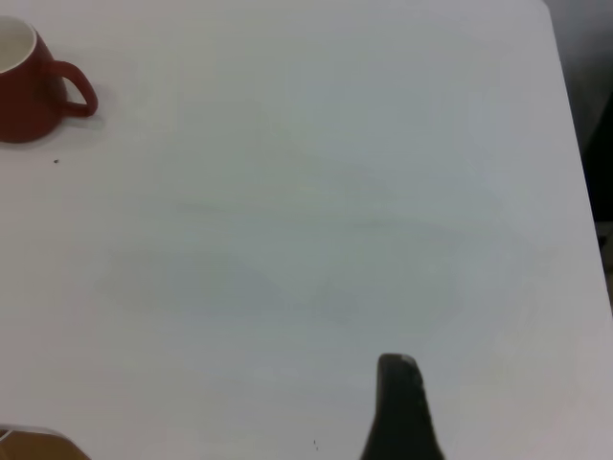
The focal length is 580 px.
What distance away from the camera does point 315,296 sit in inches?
19.24

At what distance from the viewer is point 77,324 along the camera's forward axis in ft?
1.545

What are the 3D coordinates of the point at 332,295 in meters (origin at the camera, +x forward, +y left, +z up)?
(0.490, -0.027, -0.051)

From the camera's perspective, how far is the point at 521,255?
1.687 ft

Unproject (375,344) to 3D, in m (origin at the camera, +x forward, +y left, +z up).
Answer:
(0.470, -0.060, -0.088)

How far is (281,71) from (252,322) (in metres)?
0.279

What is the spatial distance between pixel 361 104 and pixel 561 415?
33.5 cm

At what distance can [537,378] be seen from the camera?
1.515ft

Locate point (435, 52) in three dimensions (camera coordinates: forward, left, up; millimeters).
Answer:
(631, -144, 197)

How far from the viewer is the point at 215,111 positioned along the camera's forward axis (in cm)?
58.2

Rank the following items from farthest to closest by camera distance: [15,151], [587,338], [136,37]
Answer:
[136,37] > [15,151] > [587,338]

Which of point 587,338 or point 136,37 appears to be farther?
point 136,37

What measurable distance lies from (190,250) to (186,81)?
19.6 centimetres

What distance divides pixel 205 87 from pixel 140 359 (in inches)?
11.24

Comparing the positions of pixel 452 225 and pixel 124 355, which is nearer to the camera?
pixel 124 355

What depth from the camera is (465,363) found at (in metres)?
0.465

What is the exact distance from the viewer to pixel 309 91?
1.965 feet

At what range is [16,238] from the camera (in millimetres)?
507

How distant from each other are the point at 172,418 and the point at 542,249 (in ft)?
1.122

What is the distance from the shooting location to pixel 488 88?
60.8 cm

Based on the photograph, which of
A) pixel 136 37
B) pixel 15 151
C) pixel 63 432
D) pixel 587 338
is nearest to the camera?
pixel 63 432

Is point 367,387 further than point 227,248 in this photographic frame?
No

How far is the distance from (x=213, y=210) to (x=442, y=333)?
0.226 m
